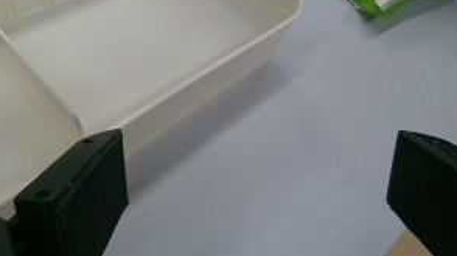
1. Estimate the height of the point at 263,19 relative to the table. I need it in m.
Its height is 0.019 metres.
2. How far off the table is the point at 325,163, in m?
Its height is 0.000 metres.
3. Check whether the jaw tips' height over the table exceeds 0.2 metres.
No
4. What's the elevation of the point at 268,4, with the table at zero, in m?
It's 0.031 metres up.
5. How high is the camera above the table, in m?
It's 0.184 metres up.
